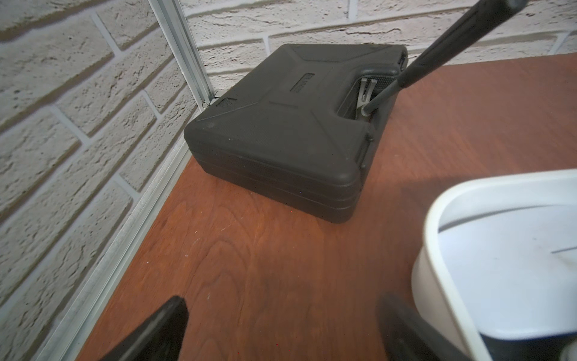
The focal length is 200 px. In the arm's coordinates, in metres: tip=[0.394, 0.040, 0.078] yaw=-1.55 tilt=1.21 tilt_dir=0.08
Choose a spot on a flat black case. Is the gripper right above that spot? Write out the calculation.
Flat black case: pixel (280, 124)
Spot straight below the gripper: (298, 327)
Error right in the picture ≈ -0.003 m
Error up in the picture ≈ 0.137 m
Picture right, in the arm's axes = (cos(yaw), sin(yaw)) = (cos(-1.55), sin(-1.55)) = (0.021, -1.000)
Picture up, in the arm's axes = (-sin(yaw), cos(yaw)) = (1.000, 0.021)
Move = error right × picture right + error up × picture up = -0.003 × (0.021, -1.000) + 0.137 × (1.000, 0.021) = (0.137, 0.006) m
New position = tip + move = (0.394, 0.040) + (0.137, 0.006) = (0.531, 0.046) m
Length of the move = √(0.137² + 0.006²) = 0.137 m
Lined up (within 0.02 m)? 0.137 ≥ 0.02, so no
